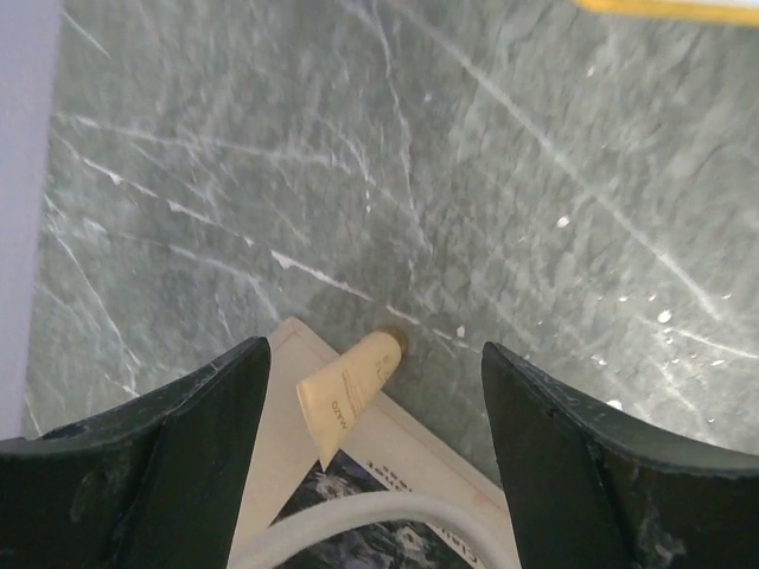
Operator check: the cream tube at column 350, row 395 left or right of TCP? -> From what I can see, left.
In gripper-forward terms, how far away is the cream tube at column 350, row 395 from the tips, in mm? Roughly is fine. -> Something like 56 mm.
